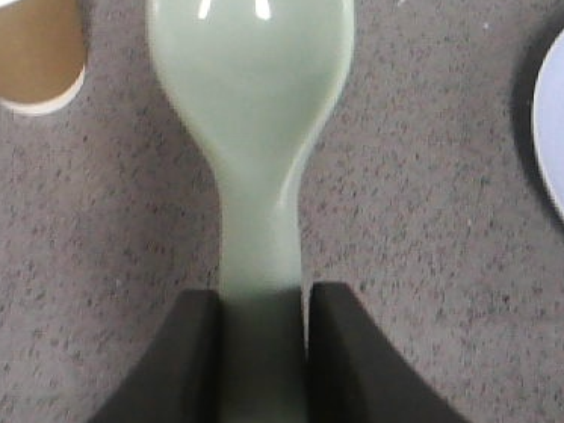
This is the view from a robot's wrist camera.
the spot at pixel (68, 336) depth estimate: 399 mm
the spot at pixel (115, 401) depth (from camera): 84 mm
sensor-to-spot at pixel (389, 327) distance: 412 mm
the spot at pixel (76, 251) depth from viewpoint: 416 mm
the spot at pixel (47, 333) depth value: 399 mm
depth of the spot at pixel (14, 277): 409 mm
